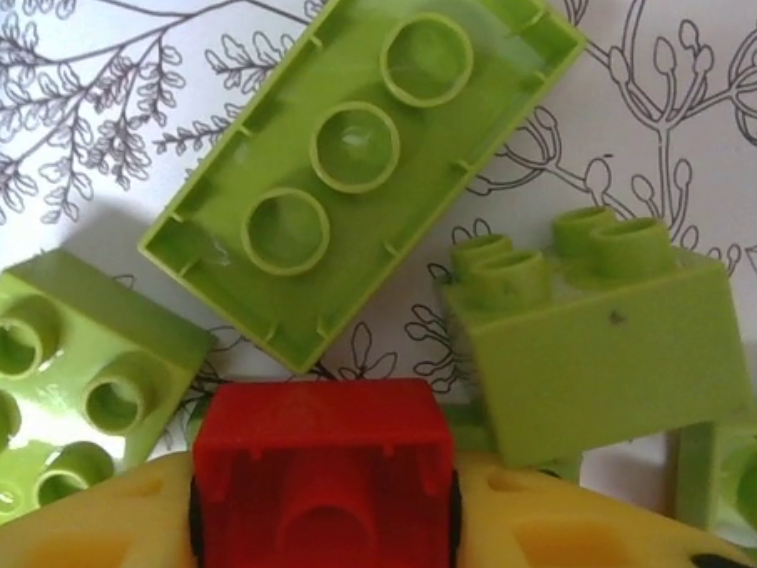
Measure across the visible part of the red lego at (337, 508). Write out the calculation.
True span ≈ 3.2 cm
Opposite edges: (194, 508), (452, 508)
Span in pixels = 452 − 194 = 258 px
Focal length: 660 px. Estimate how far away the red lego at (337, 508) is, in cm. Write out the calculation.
Depth = focal length × true span / span in pixels = 660 × 3.2 / 258 = 8.2 cm
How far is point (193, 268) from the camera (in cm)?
9.9
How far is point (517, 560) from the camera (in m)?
0.063
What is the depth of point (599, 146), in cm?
10.5
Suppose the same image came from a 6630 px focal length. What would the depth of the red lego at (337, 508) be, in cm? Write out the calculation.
Depth = focal length × true span / span in pixels = 6630 × 3.2 / 258 = 82.2 cm
